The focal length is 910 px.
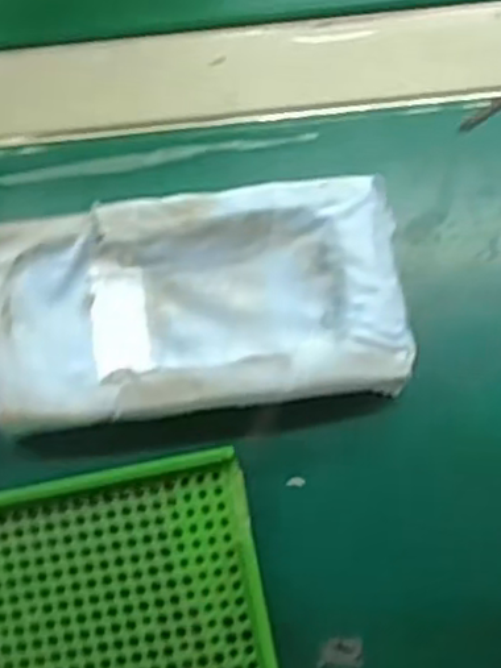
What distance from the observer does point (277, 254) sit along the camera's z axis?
0.357 m

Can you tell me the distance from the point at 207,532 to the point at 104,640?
0.183 ft

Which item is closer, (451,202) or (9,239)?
(9,239)

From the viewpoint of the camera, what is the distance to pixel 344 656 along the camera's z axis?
1.145 feet

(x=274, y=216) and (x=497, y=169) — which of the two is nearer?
(x=274, y=216)

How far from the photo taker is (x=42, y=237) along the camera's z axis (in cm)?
34.7

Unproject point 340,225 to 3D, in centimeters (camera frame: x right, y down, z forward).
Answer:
(3.4, -4.1, 34.8)

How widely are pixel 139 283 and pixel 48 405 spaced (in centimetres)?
6.0

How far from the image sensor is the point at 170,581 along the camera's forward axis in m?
0.341

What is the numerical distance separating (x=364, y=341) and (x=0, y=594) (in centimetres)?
16.8

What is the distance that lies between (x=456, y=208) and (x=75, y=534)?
0.665 ft

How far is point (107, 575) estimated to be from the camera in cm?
34.2

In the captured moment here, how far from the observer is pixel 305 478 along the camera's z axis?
0.363m

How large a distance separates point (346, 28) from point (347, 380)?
0.152 m

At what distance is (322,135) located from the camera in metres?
0.385

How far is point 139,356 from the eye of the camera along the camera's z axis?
0.350 metres

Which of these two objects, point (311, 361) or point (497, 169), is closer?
point (311, 361)

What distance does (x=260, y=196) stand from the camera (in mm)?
348

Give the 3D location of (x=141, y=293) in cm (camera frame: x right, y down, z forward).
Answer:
(-4.3, -1.6, 35.8)

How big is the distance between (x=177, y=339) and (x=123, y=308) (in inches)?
0.96

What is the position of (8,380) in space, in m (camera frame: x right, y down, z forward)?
(-0.091, 0.017, 0.339)
